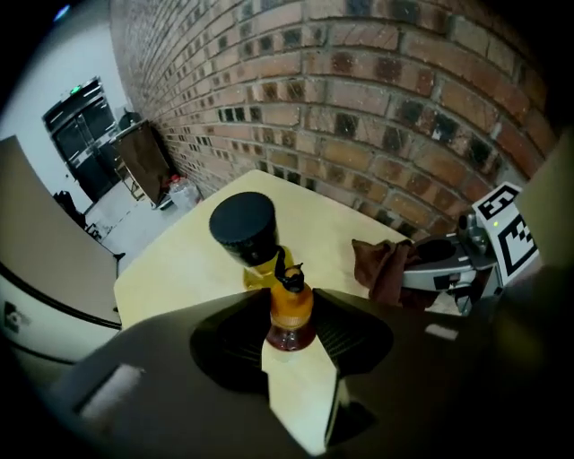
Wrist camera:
> Roughly how far is the point at (404, 190) from the yellow bench at (179, 260) in the actual scene? A rough figure will do. Spell it out.
five hundred thirty millimetres
> Taking the point at (300, 229) as the reference, how far behind it is the point at (205, 156) in depth? A rough figure will do. Spell it out.
three hundred fifty-eight millimetres
> i need the depth for the yellow bench at (179, 260)
A rough figure will do. Spell it out.
two hundred fifty-seven millimetres
